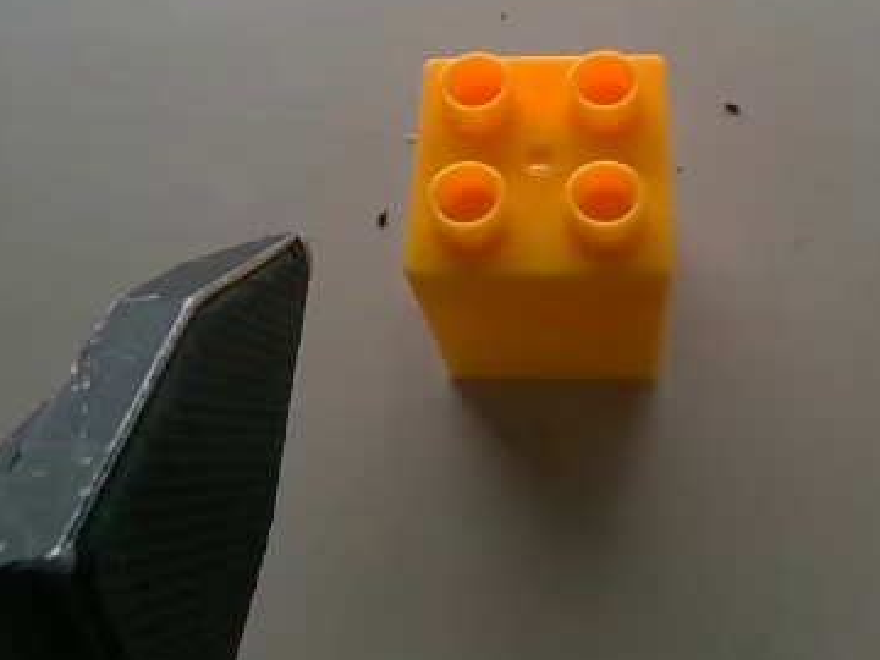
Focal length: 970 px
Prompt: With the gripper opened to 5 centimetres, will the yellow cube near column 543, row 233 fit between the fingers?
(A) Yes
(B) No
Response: (A) Yes

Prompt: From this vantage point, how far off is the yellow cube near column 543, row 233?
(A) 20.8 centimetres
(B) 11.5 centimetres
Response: (B) 11.5 centimetres

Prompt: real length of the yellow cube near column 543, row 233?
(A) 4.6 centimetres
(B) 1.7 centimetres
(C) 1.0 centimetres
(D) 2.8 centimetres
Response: (A) 4.6 centimetres

